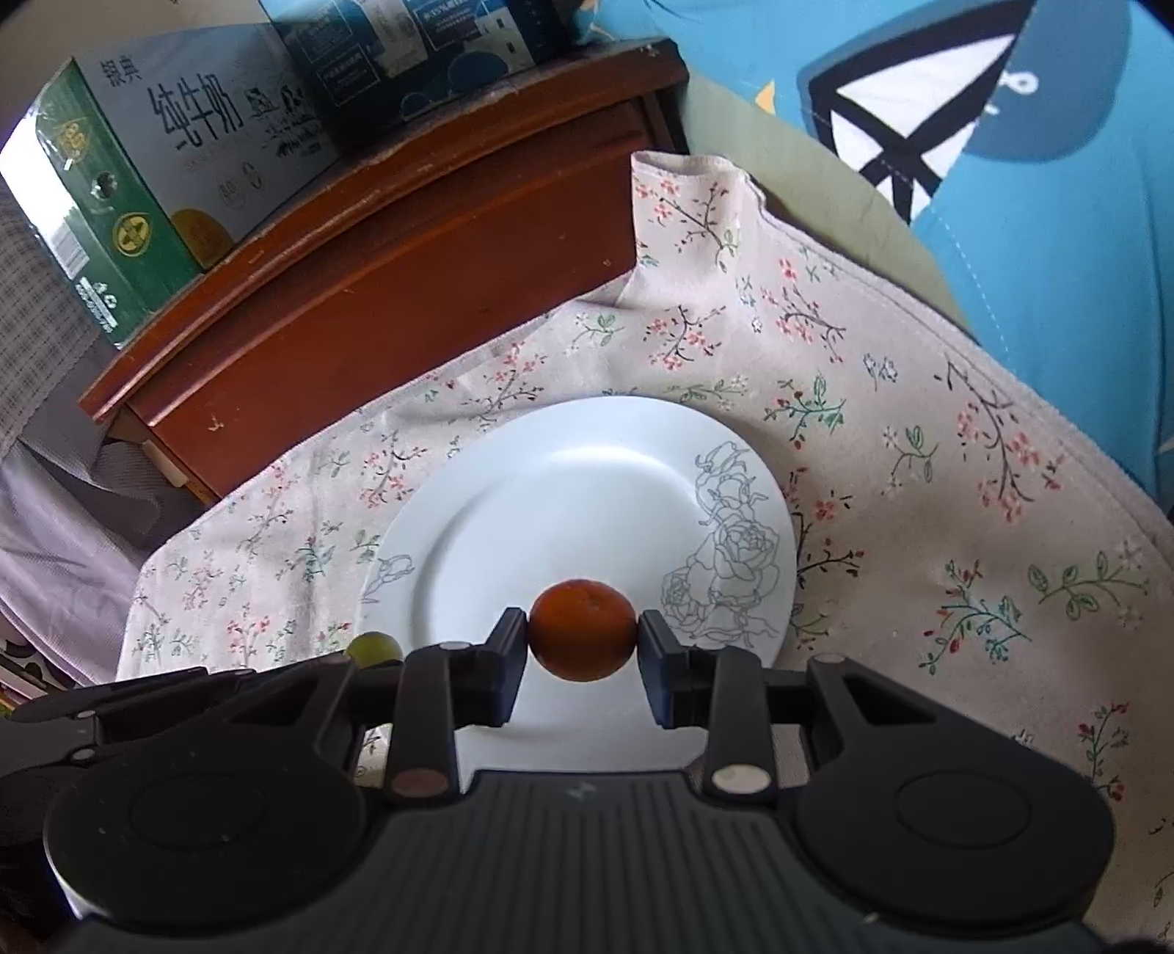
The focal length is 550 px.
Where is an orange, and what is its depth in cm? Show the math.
Location: (580, 630)
Endpoints: (582, 579), (582, 681)
Size in pixels = 681 - 579 = 102 px
Real size ~ 2.7 cm
Depth = focal length * real size / size in pixels = 550 * 2.7 / 102 = 14.6 cm
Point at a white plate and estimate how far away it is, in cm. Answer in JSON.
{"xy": [646, 498], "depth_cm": 24.7}
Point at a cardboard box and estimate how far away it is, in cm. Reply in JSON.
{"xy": [376, 64], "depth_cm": 37.3}
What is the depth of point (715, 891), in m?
0.04
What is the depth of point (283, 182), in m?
0.36
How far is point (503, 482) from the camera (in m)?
0.28
